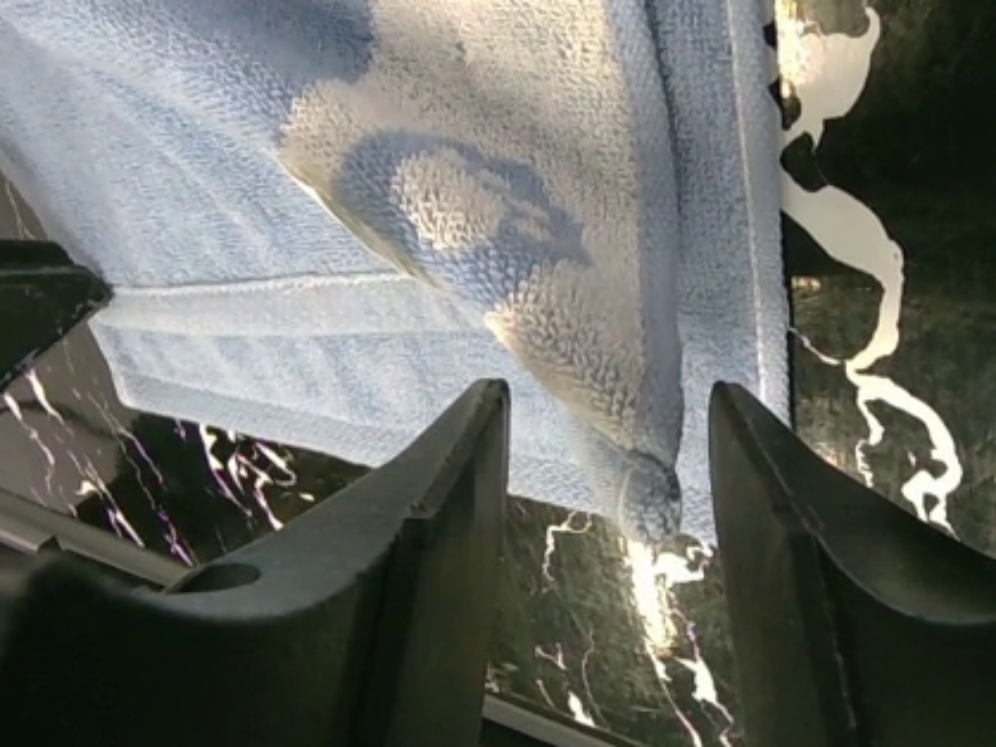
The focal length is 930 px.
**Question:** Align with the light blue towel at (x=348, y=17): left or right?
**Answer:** left

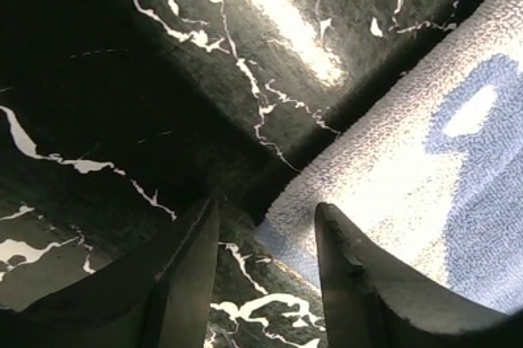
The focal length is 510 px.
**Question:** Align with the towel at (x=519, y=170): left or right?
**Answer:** right

